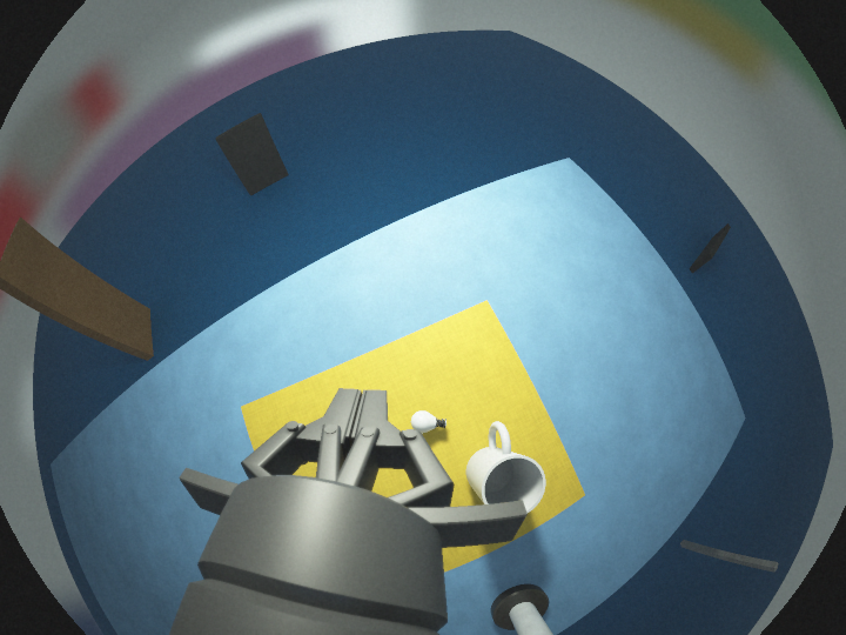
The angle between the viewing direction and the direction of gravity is 21 degrees.
